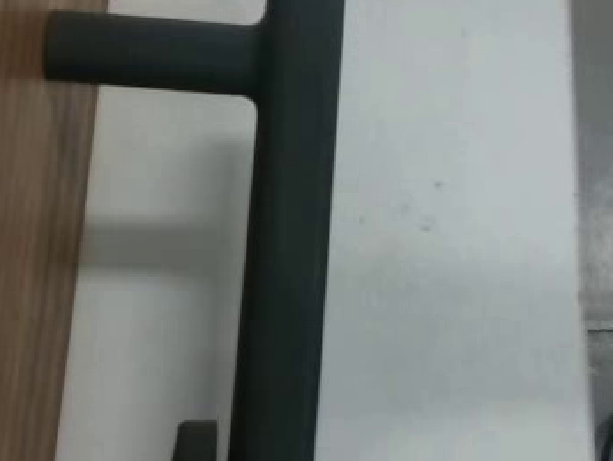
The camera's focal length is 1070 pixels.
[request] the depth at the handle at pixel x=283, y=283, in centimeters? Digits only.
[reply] 17.7
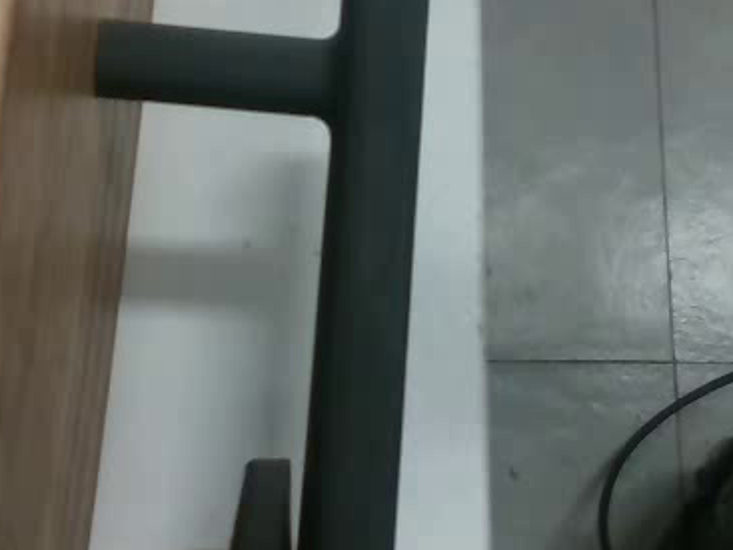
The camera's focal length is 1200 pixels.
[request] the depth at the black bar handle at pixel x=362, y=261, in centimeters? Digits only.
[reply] 18.1
